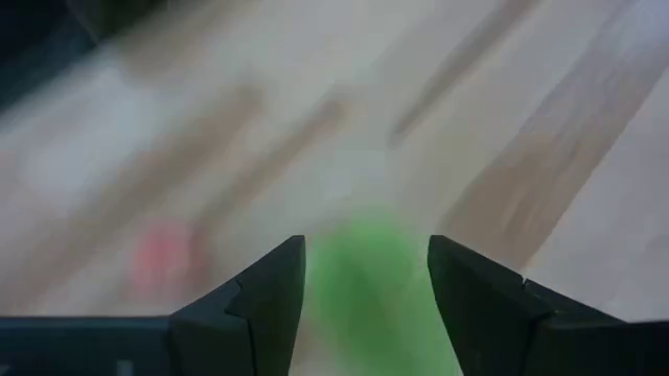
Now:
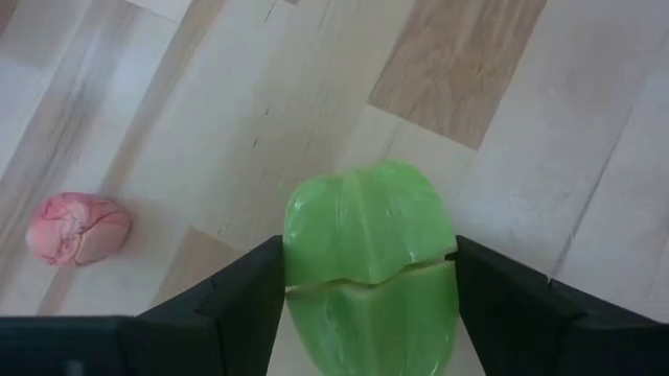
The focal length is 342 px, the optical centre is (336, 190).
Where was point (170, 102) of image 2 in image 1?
[271, 179]
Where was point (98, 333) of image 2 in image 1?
on the gripper
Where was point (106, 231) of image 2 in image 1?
[189, 273]
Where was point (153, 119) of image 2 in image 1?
[251, 187]
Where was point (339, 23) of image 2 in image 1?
[420, 171]
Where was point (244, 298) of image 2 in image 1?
on the gripper
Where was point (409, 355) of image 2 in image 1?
out of view
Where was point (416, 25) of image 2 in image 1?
[474, 194]
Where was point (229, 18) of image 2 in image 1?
[340, 134]
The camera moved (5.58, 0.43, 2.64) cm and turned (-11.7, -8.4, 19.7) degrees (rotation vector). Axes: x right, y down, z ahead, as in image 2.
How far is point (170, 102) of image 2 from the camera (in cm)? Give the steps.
Same point in image 1: (271, 179)
Lens distortion: small
Without the rotation = (271, 179) rotated by (11.7, 8.4, -19.7) degrees = (308, 124)
Shift in x = 308 - 170 = 138 px
Pixels from centre = 308 - 336 = -28 px
Depth = (focal length × move right - pixels from centre × move ahead) / shift = (342 × 5.58 - (-28) × 2.64) / 138 = (1908.36 - (-73.92)) / 138 = 1982.28 / 138 = 14.4 cm
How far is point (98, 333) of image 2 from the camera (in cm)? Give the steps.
Same point in image 1: it moves with the camera, so can't triangulate
Estimated depth ≈ 3.5 cm
